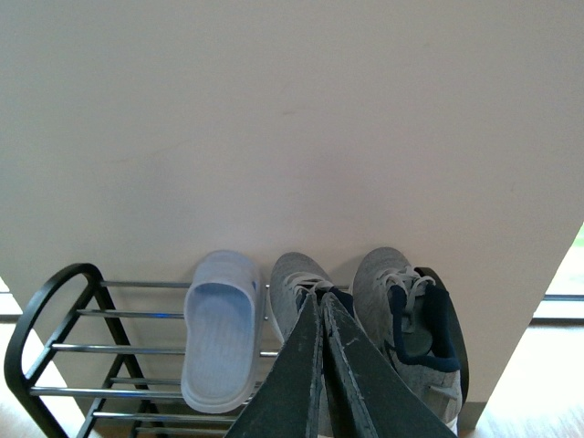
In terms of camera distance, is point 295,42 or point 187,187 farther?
point 187,187

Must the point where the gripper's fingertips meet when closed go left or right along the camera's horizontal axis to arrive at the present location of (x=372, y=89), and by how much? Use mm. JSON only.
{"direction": "right", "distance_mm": 80}

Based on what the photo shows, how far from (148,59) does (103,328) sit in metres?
0.464

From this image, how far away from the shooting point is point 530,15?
1.172 ft

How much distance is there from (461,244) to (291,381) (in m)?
0.498

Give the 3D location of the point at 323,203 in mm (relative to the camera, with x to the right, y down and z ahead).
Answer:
(41, -26, 475)

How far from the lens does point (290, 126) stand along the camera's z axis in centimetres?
42.2

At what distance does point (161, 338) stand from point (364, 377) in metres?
0.670

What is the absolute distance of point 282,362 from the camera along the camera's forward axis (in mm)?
71

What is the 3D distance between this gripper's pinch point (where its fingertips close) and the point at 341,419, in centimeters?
3.1

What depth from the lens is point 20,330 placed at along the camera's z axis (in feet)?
1.294

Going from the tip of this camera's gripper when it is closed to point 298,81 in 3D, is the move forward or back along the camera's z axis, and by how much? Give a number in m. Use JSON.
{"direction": "forward", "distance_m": 0.294}

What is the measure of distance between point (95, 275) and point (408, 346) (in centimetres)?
42.0

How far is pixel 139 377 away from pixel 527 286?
2.154ft

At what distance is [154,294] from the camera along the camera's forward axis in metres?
0.568

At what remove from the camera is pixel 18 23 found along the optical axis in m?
0.367

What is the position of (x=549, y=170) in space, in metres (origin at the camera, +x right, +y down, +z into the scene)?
(0.319, -0.066, 0.446)

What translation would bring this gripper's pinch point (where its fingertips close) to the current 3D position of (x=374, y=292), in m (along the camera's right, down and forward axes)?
(0.082, 0.053, 0.298)

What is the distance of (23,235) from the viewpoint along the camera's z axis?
503 millimetres

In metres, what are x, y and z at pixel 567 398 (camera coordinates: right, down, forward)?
(0.767, 0.489, 1.006)

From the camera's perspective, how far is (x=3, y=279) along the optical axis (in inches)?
21.55

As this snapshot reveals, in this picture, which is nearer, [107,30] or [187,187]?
[107,30]

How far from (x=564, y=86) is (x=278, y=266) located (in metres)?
0.388

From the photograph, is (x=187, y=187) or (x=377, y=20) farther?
(x=187, y=187)

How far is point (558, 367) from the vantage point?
3.602 ft
